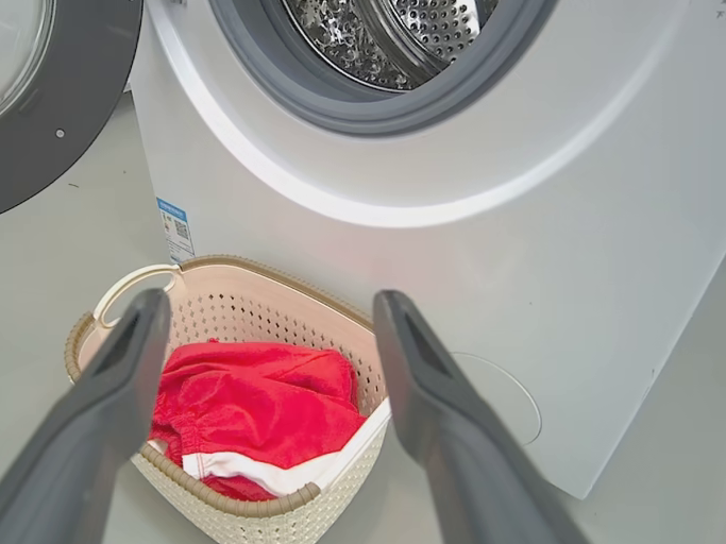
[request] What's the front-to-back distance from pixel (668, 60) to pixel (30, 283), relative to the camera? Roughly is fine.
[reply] approximately 39 cm
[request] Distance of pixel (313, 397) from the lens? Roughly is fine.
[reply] approximately 45 cm
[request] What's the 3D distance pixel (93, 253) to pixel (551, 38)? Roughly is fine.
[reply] approximately 68 cm
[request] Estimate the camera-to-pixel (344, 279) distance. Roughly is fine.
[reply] approximately 51 cm
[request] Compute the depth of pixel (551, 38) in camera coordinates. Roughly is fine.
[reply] approximately 35 cm
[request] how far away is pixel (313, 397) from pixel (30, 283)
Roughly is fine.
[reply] approximately 52 cm
